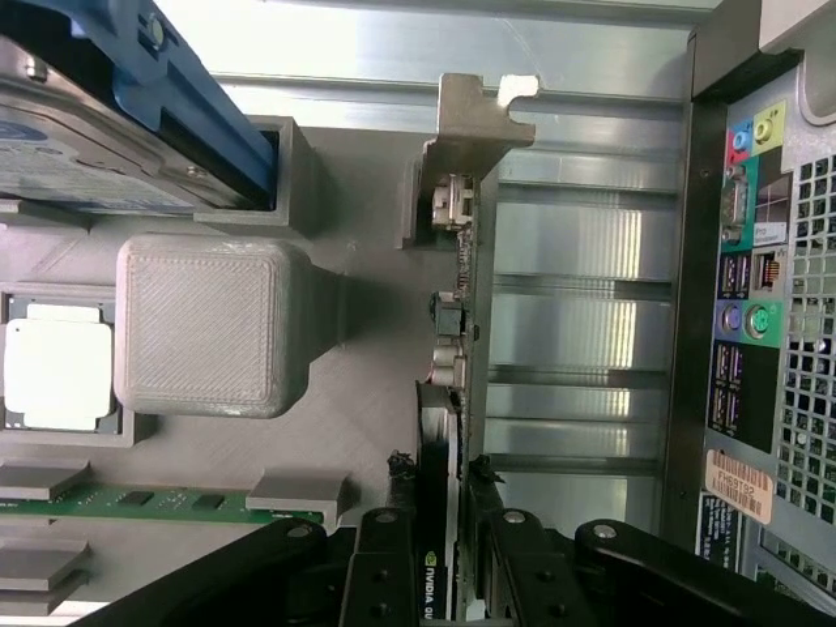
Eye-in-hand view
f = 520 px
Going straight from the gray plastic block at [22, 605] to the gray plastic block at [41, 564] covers 0.014 m.
